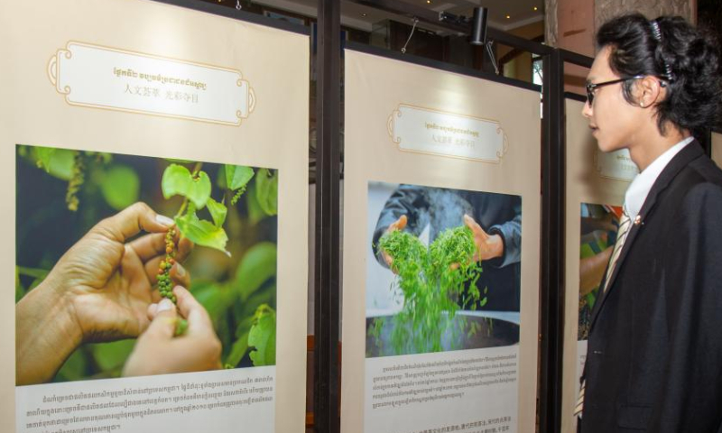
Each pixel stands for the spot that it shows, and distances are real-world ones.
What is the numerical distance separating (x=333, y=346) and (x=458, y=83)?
121cm

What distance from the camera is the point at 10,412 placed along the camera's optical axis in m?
1.76

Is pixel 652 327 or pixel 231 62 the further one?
pixel 231 62

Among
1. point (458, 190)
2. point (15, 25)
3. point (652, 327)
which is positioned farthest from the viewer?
point (458, 190)

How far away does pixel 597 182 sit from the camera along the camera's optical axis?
3.44m

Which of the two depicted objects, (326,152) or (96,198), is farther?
(326,152)

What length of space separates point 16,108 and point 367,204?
3.92ft

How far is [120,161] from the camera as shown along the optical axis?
6.34 feet

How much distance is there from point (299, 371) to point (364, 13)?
7.99 meters

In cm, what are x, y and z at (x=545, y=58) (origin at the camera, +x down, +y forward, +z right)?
(-76, 321, 88)

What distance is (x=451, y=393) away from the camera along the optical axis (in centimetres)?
274

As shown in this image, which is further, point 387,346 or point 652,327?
point 387,346

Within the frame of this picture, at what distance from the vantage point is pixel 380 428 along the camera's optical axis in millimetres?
2516

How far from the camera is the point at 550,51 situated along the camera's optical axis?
320 centimetres

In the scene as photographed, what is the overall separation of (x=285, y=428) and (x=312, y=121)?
279 cm

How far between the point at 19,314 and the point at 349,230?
1.10 meters

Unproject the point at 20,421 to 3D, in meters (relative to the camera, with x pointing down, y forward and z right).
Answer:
(0.54, 1.77, -0.90)

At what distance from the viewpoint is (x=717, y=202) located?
1.45 meters

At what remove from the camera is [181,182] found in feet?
6.70

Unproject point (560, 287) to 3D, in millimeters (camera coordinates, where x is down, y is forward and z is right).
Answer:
(340, 3236, 960)

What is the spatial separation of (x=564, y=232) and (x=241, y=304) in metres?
1.75

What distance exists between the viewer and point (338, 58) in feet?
7.86

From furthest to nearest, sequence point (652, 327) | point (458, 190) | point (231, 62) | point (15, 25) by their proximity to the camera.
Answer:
point (458, 190) → point (231, 62) → point (15, 25) → point (652, 327)
